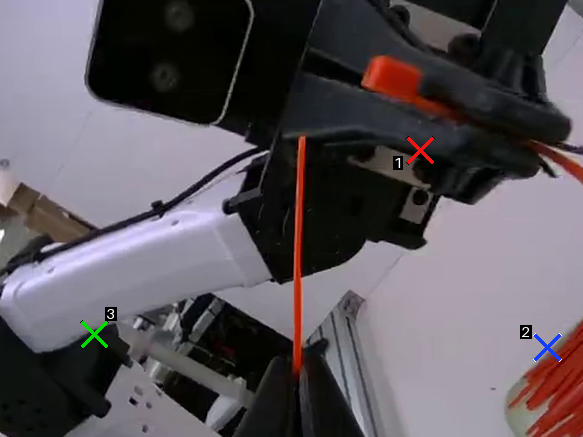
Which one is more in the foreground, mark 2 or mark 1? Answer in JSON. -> {"answer": "mark 1"}
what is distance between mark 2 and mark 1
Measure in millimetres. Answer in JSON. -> {"answer_mm": 497}
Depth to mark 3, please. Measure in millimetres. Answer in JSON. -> {"answer_mm": 362}
